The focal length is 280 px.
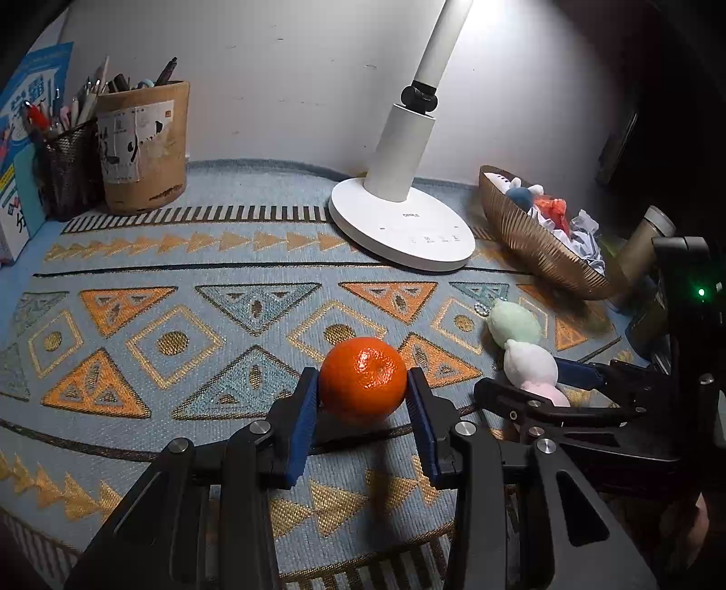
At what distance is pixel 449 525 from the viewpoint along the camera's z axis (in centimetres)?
10.1

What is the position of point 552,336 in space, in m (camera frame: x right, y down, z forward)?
(0.193, 0.034, 0.230)

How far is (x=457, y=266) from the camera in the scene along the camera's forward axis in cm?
24.4

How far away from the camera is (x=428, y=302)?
0.696ft

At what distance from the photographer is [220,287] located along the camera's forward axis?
6.61 inches

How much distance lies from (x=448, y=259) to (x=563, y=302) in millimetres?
195

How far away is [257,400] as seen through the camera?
0.127 meters

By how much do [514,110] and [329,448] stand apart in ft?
1.538

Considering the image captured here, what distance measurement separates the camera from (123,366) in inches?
4.34

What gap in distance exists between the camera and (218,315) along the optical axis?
0.504ft

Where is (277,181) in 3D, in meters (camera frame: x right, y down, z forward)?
(-0.094, -0.138, 0.288)

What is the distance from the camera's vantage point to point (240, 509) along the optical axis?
0.146 feet

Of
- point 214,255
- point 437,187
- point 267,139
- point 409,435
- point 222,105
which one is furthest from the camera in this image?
point 437,187

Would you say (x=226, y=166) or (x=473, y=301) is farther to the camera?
(x=226, y=166)

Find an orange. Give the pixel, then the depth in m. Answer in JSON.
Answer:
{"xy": [364, 380], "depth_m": 0.103}

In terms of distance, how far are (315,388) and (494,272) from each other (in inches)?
9.69

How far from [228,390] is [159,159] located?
21.1 centimetres

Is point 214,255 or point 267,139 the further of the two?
point 267,139
